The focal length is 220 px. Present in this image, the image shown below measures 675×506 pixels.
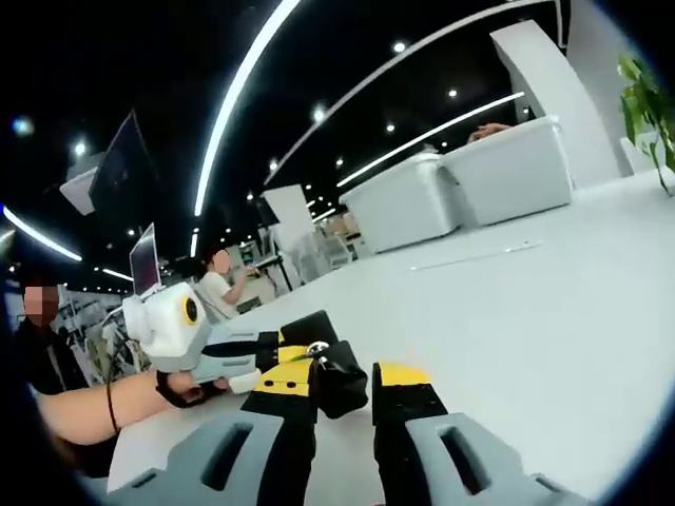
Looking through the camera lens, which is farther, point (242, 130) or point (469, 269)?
point (242, 130)

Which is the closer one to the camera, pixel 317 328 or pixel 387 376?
pixel 387 376

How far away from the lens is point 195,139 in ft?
7.475

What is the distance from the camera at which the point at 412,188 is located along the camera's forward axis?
27.19 inches

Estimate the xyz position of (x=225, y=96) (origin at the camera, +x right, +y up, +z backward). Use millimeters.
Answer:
(-1244, 1591, -1566)

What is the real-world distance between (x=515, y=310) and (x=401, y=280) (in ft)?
0.855

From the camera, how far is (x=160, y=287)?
0.572 m

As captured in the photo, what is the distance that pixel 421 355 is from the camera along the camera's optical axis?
163 mm

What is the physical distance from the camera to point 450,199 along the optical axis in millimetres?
713

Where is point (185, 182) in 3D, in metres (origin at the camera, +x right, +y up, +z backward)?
(-2.836, 1.238, -2.959)

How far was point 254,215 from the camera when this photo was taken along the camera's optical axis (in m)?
1.965

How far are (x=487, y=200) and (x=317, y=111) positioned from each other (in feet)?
10.985

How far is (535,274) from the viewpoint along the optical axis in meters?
0.189

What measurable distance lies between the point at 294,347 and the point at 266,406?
138 millimetres

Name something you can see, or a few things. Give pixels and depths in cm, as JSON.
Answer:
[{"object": "seated person", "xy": [216, 284], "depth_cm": 146.6}, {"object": "knob", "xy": [340, 388], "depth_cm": 10.0}, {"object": "clamp fixture", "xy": [306, 328], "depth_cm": 20.6}]

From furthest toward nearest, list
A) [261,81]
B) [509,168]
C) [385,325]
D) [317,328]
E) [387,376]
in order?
[261,81], [509,168], [385,325], [317,328], [387,376]

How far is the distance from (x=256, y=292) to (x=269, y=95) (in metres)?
2.537

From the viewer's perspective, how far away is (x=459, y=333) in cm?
16.8
